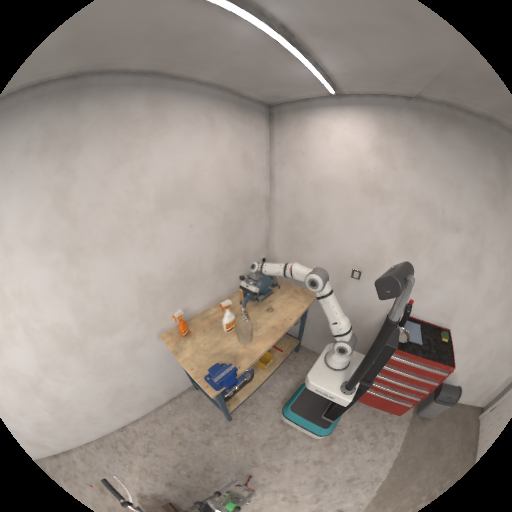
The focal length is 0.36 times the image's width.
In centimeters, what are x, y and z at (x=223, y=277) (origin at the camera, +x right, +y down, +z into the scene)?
(-28.1, 18.6, 155.4)

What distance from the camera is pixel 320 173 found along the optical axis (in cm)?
133.4

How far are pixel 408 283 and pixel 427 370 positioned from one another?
1033 mm

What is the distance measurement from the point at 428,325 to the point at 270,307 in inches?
57.25

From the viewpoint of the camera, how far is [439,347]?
0.742 meters

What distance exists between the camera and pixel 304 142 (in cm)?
131.4

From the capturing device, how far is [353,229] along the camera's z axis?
130.8 cm

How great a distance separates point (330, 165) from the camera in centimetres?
125.3

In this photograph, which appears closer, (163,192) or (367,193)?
(163,192)

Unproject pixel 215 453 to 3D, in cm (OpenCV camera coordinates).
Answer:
(-35.0, 170.6, 87.4)

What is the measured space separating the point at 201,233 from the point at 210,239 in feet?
0.324

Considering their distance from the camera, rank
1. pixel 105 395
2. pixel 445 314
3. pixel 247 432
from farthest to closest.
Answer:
pixel 247 432 → pixel 445 314 → pixel 105 395

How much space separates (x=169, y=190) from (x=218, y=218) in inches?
17.85

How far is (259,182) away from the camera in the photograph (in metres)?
1.582

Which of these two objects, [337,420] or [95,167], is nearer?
[95,167]

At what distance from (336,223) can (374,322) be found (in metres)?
0.993

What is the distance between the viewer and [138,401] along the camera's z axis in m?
1.042

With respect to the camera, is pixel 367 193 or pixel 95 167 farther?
pixel 367 193

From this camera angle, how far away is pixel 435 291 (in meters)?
0.923

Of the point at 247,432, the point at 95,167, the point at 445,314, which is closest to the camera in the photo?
the point at 95,167

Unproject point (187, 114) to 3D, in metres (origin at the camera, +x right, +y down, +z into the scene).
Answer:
(-0.446, -0.922, 0.878)

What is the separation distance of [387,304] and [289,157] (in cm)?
156.5

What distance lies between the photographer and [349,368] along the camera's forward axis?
31.83 inches
